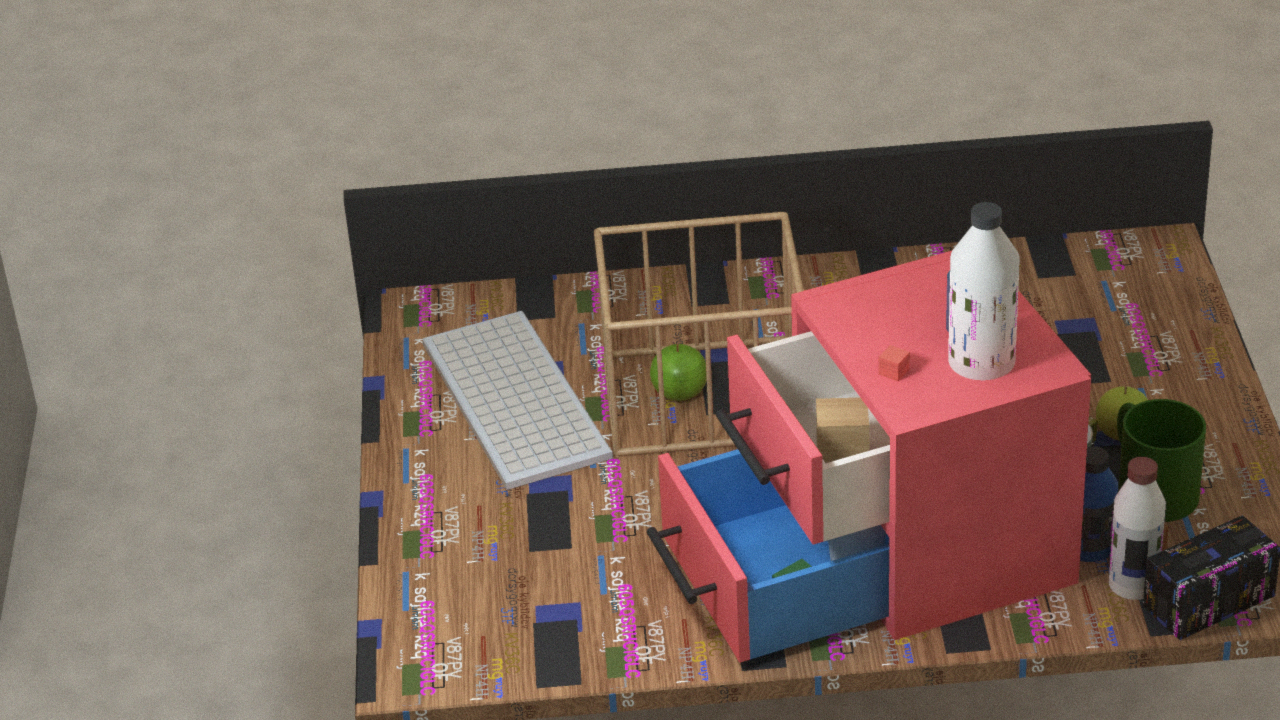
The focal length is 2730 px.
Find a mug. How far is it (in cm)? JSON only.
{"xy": [1168, 447], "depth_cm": 305.0}
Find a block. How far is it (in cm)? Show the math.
Location: (841, 427)
Edges: (841, 398), (843, 457)
Span in pixels = √((843 − 841)² + (457 − 398)²) = 59 px
True span ≈ 6.2 cm
Distance = focal length × true span / span in pixels = 2730 × 6.2 / 59 = 286.9 cm
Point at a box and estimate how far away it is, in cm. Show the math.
Location: (1211, 577)
Edges: (1193, 537), (1230, 616)
Span in pixels = √((1230 − 1193)² + (616 − 537)²) = 87 px
True span ≈ 9.1 cm
Distance = focal length × true span / span in pixels = 2730 × 9.1 / 87 = 285.6 cm
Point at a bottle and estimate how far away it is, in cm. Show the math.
Location: (1136, 528)
Edges: (1113, 526), (1163, 530)
Span in pixels = √((1163 − 1113)² + (530 − 526)²) = 50 px
True span ≈ 5.2 cm
Distance = focal length × true span / span in pixels = 2730 × 5.2 / 50 = 283.9 cm
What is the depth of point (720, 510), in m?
3.005
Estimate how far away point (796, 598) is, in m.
2.824
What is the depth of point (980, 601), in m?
2.895
